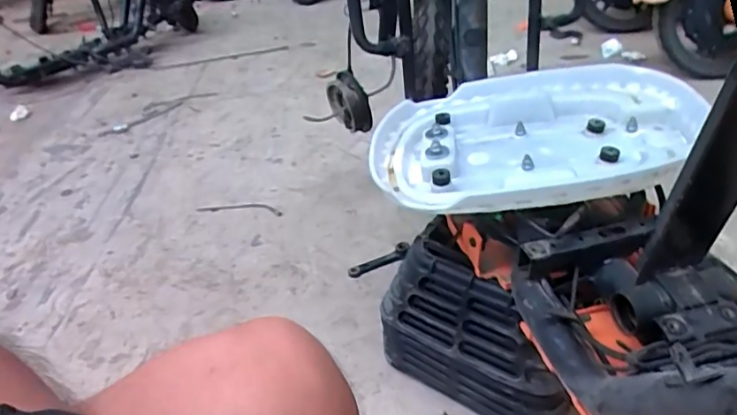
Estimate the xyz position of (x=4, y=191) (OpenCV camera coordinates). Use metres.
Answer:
(-0.820, -0.037, 1.216)

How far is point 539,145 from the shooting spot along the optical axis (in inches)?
25.39

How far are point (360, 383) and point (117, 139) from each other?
0.886 metres

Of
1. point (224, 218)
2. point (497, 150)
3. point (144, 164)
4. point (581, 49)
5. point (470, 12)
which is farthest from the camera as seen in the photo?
point (581, 49)

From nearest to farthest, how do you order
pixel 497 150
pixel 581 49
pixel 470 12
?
1. pixel 497 150
2. pixel 470 12
3. pixel 581 49

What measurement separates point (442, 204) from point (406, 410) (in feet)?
1.139

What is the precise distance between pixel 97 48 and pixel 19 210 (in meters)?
0.544

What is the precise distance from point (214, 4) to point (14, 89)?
59.2cm

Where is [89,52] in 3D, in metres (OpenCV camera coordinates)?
(-0.774, -0.431, 1.497)

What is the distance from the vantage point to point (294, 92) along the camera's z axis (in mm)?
1415

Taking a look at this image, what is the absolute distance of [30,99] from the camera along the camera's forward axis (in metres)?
1.441

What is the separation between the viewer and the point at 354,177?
120.7 centimetres

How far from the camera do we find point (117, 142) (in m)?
1.268

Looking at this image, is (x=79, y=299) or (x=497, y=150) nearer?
(x=497, y=150)

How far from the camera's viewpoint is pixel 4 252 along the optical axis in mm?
1060

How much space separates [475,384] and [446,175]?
11.12 inches

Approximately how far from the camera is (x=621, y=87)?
0.679m

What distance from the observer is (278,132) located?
51.53 inches

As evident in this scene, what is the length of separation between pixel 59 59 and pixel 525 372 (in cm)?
157.0

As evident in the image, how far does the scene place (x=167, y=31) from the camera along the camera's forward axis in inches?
62.19

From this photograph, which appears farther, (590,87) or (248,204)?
(248,204)

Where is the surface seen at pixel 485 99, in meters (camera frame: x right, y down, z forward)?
(0.157, -0.145, 0.724)
